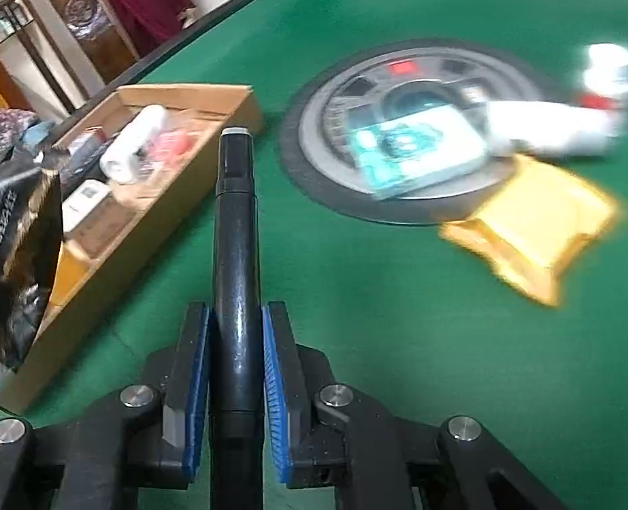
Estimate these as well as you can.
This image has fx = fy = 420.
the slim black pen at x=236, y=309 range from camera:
111 millimetres
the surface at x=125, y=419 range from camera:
68 millimetres
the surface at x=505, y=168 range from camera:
236 millimetres
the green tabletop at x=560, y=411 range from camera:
151 millimetres
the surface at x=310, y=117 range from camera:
320 millimetres
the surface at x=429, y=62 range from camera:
327 millimetres
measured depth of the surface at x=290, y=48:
416 millimetres
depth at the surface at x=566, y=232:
173 millimetres
